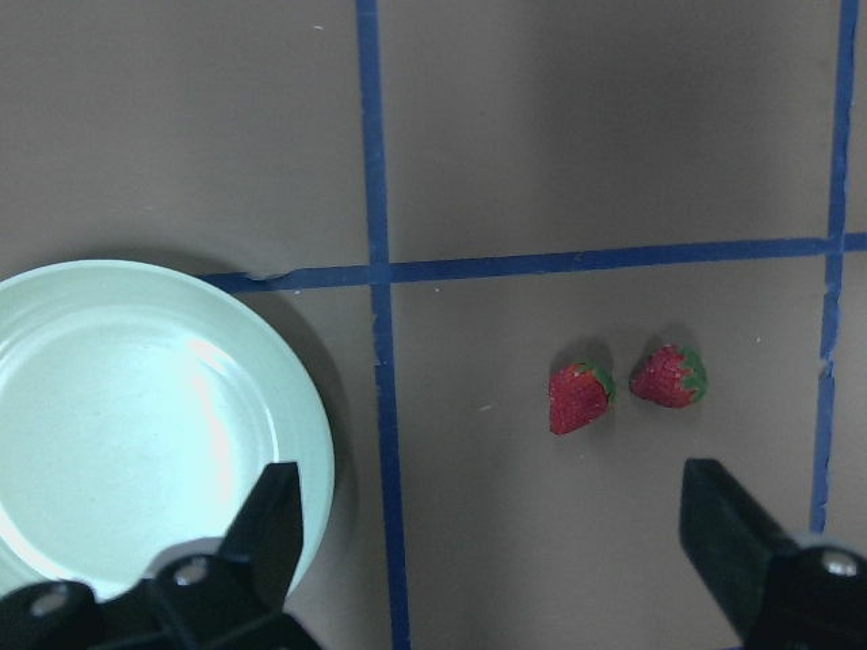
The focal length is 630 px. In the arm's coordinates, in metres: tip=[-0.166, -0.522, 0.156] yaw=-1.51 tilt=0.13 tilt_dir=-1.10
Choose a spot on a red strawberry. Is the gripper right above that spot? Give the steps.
Red strawberry: pixel (583, 386)
Going straight down, the gripper lands at: (437, 349)
Error right in the image: about 0.069 m
Error up in the image: about -0.016 m
Image right, in the arm's axes = (cos(yaw), sin(yaw)) = (cos(-1.51), sin(-1.51)) = (0.061, -0.998)
Image up, in the arm's axes = (-sin(yaw), cos(yaw)) = (0.998, 0.061)
Move = error right * image right + error up * image up = 0.069 * (0.061, -0.998) + (-0.016) * (0.998, 0.061) = (-0.012, -0.070) m
Target = tip + move = (-0.166, -0.522) + (-0.012, -0.070) = (-0.178, -0.592) m
Distance to move = sqrt((-0.012)^2 + (-0.070)^2) = 0.071 m
Lined up (within 0.02 m)? 0.071 >= 0.02, so no
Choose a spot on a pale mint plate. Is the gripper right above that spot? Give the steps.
Pale mint plate: pixel (152, 396)
Going straight down, the gripper lands at: (437, 349)
Error right in the image: about -0.138 m
Error up in the image: about -0.018 m
Image right, in the arm's axes = (cos(yaw), sin(yaw)) = (cos(-1.51), sin(-1.51)) = (0.061, -0.998)
Image up, in the arm's axes = (-sin(yaw), cos(yaw)) = (0.998, 0.061)
Move = error right * image right + error up * image up = -0.138 * (0.061, -0.998) + (-0.018) * (0.998, 0.061) = (-0.026, 0.137) m
Target = tip + move = (-0.166, -0.522) + (-0.026, 0.137) = (-0.192, -0.385) m
Distance to move = sqrt((-0.026)^2 + 0.137^2) = 0.139 m
Lined up (within 0.02 m)? 0.139 >= 0.02, so no
